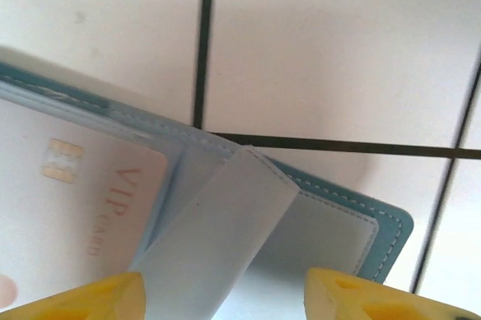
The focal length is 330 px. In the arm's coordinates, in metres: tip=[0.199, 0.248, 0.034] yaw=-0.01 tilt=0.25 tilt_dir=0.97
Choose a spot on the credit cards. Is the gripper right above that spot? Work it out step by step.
Credit cards: pixel (45, 206)
Spot straight below the gripper: (223, 285)
Gap right in the picture ≈ -0.051 m
Gap up in the picture ≈ 0.022 m
Picture right, in the arm's axes = (cos(yaw), sin(yaw)) = (cos(-0.01), sin(-0.01)) = (1.000, -0.010)
Picture up, in the arm's axes = (-sin(yaw), cos(yaw)) = (0.010, 1.000)
Move = gap right × picture right + gap up × picture up = -0.051 × (1.000, -0.010) + 0.022 × (0.010, 1.000) = (-0.051, 0.023) m
Goal = tip + move = (0.199, 0.248) + (-0.051, 0.023) = (0.148, 0.271) m
Length of the move = √((-0.051)² + 0.023²) = 0.056 m
Lined up (within 0.02 m)? 0.056 ≥ 0.02, so no
